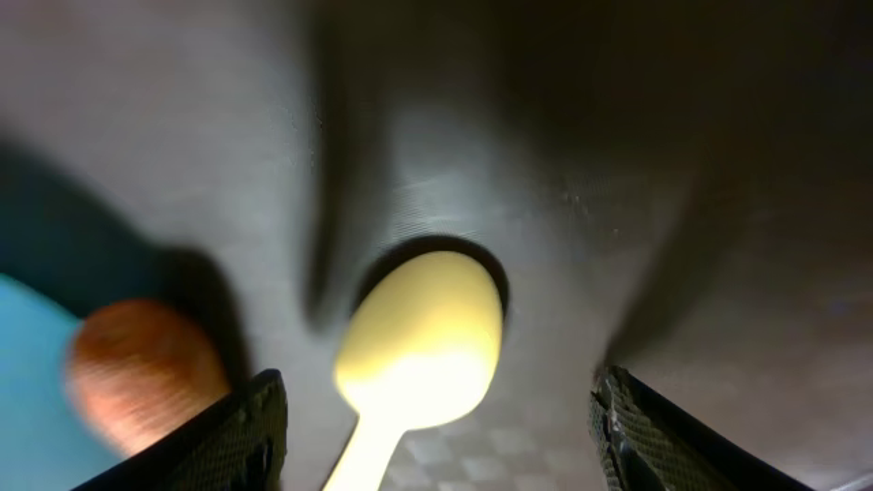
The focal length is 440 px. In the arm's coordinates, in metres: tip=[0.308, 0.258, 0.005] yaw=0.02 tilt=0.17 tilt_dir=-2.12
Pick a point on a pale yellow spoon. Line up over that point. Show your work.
Pale yellow spoon: pixel (419, 352)
Spot straight below the gripper: (431, 406)
Gap right in the image: about -0.002 m
Gap up in the image: about 0.020 m
Image right, in the arm's axes = (cos(yaw), sin(yaw)) = (cos(0.02), sin(0.02)) = (1.000, 0.020)
Image up, in the arm's axes = (-sin(yaw), cos(yaw)) = (-0.020, 1.000)
Move = gap right * image right + gap up * image up = -0.002 * (1.000, 0.020) + 0.020 * (-0.020, 1.000) = (-0.002, 0.020) m
Goal = tip + move = (0.308, 0.258) + (-0.002, 0.020) = (0.306, 0.278) m
Length of the move = sqrt((-0.002)^2 + 0.020^2) = 0.02010 m
Lined up already (within 0.02 m)? 0.02010 >= 0.02, so no
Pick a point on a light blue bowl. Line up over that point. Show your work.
Light blue bowl: pixel (32, 338)
Spot straight below the gripper: (431, 406)
Gap right in the image: about -0.093 m
Gap up in the image: about 0.007 m
Image right, in the arm's axes = (cos(yaw), sin(yaw)) = (cos(0.02), sin(0.02)) = (1.000, 0.020)
Image up, in the arm's axes = (-sin(yaw), cos(yaw)) = (-0.020, 1.000)
Move = gap right * image right + gap up * image up = -0.093 * (1.000, 0.020) + 0.007 * (-0.020, 1.000) = (-0.093, 0.005) m
Goal = tip + move = (0.308, 0.258) + (-0.093, 0.005) = (0.215, 0.263) m
Length of the move = sqrt((-0.093)^2 + 0.005^2) = 0.093 m
Lined up already (within 0.02 m)? 0.093 >= 0.02, so no
